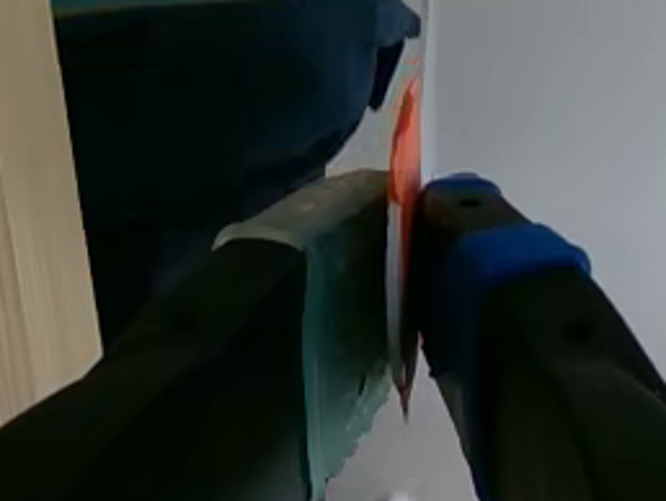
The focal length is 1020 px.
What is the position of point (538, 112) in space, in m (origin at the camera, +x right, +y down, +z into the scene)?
(0.287, -0.194, 1.387)

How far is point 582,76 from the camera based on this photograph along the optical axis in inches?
51.45

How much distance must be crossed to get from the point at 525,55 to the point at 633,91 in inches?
6.91

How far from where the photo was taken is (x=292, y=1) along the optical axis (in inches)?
19.82

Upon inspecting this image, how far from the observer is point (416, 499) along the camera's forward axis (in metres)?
2.485

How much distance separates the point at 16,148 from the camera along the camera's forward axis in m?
0.403

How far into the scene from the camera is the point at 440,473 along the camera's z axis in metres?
2.495

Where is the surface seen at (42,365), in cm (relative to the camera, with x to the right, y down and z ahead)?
(-11.0, 4.4, 41.9)

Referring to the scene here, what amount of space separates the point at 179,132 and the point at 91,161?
44mm

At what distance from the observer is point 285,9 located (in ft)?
1.645

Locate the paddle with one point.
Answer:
(411, 122)

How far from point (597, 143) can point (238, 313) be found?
142.3 centimetres

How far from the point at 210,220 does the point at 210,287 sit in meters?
0.473

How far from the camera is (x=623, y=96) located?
133.8 cm

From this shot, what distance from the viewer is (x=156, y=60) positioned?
49.6cm
